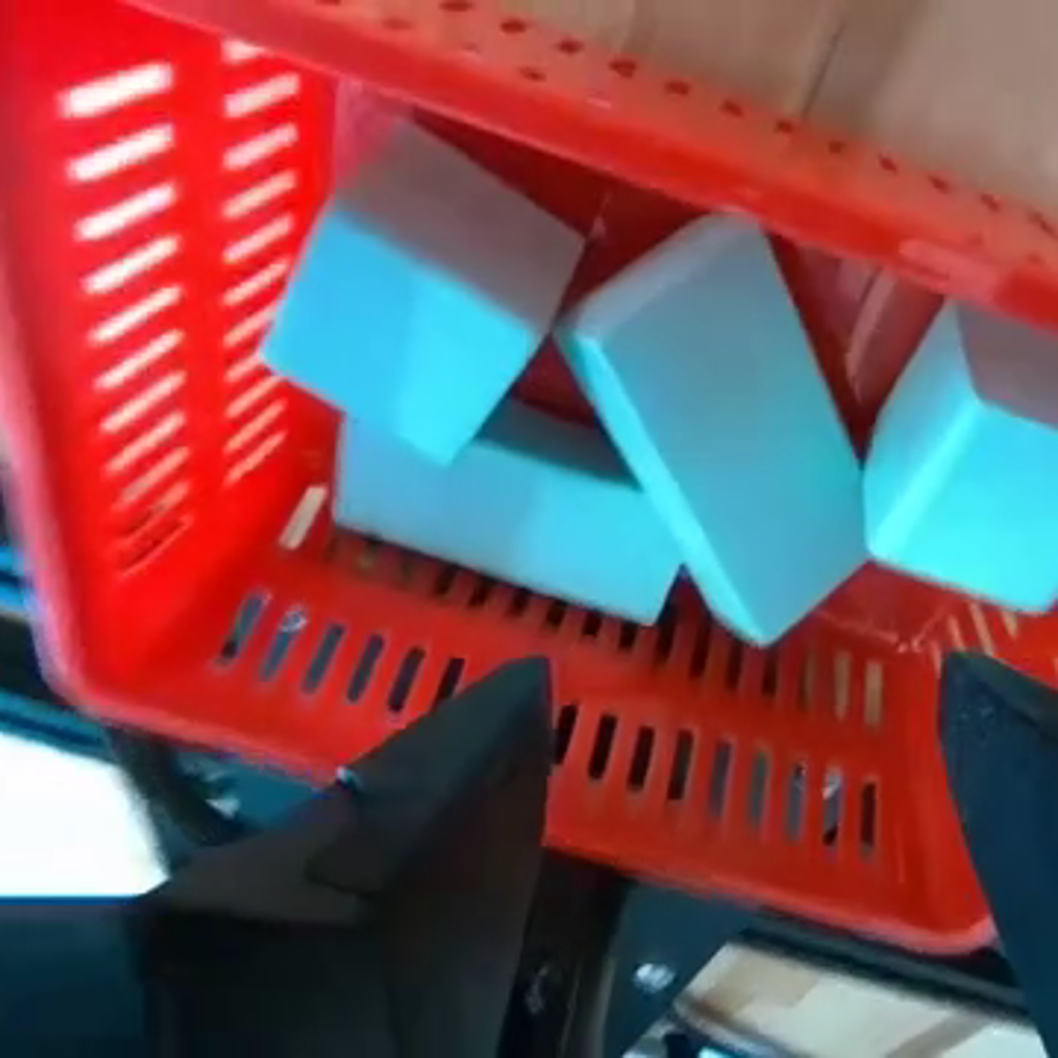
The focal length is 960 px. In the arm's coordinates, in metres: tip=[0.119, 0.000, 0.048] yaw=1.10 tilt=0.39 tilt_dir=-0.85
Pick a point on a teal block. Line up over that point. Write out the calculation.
Teal block: pixel (680, 339)
Where the gripper would land: (782, 479)
Gap right in the picture ≈ -0.015 m
Gap up in the picture ≈ 0.023 m
Picture right, in the arm's axes = (cos(yaw), sin(yaw)) = (cos(1.10), sin(1.10)) = (0.454, 0.891)
Picture up, in the arm's axes = (-sin(yaw), cos(yaw)) = (-0.891, 0.454)
Move = gap right × picture right + gap up × picture up = -0.015 × (0.454, 0.891) + 0.023 × (-0.891, 0.454) = (-0.027, -0.003) m
Goal = tip + move = (0.119, 0.000) + (-0.027, -0.003) = (0.092, -0.003) m
Distance to move = √((-0.027)² + (-0.003)²) = 0.027 m
Lined up to begin with (within 0.02 m)? 0.027 ≥ 0.02, so no
